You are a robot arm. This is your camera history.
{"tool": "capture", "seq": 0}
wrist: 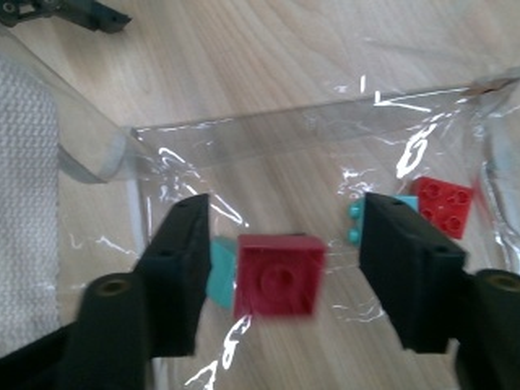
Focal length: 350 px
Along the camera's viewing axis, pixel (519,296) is 62mm out.
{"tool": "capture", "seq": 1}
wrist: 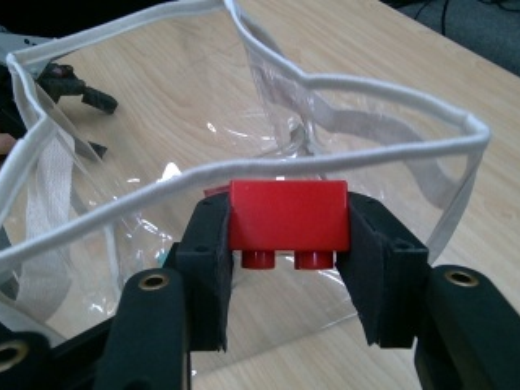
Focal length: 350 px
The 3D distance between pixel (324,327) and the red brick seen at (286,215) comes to 244mm.
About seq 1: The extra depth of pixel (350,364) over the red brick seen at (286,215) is 197mm.
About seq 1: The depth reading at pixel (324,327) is 307mm.
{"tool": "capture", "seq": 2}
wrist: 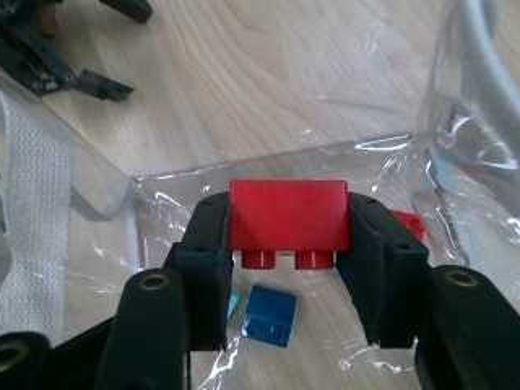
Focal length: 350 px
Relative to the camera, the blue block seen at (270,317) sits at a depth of 236mm.
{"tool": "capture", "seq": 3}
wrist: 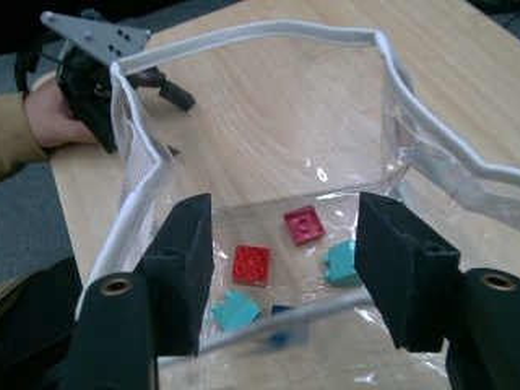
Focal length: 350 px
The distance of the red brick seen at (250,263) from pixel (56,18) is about 255mm.
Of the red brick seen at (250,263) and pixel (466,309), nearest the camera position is pixel (466,309).
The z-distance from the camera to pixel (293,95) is 435mm.
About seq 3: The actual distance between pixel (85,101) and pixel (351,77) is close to 309mm.
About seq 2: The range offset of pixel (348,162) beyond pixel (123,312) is 213mm.
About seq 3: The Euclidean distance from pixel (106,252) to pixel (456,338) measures 118mm.
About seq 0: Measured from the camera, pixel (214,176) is 238mm away.
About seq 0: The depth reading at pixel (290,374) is 233mm.
